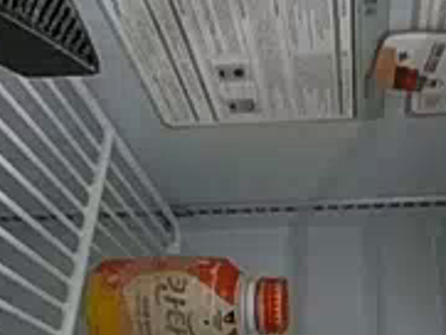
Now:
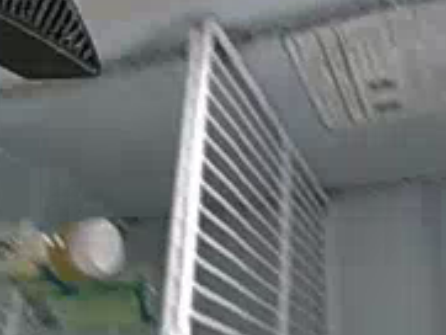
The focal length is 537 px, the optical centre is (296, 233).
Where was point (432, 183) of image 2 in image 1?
[300, 216]
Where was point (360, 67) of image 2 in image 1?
[202, 42]
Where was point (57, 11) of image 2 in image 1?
on the gripper
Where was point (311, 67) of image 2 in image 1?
[135, 31]
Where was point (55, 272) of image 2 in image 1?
out of view
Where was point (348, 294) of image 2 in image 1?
out of view
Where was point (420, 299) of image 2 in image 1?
out of view
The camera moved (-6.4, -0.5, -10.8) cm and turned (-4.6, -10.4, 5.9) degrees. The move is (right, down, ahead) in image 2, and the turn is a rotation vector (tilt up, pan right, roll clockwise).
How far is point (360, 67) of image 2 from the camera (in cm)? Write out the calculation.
In image 1: (202, 42)
Lens distortion: small
Corrected for the turn = (202, 42) rotated by (4.6, 10.4, -5.9) degrees = (277, 2)
Shift in x = 277 − 360 = -83 px
Pixels from centre = 277 − 296 = -19 px
Depth = (focal length × move right − pixels from centre × move ahead) ÷ shift = (537 × (-6.4) − (-19) × (-10.8)) ÷ (-83) = (-3436.8 − 205.2) ÷ (-83) = -3642 ÷ (-83) = 43.9 cm
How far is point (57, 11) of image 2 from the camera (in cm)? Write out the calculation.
In image 1: it moves with the camera, so can't triangulate
Depth ≈ 14.8 cm
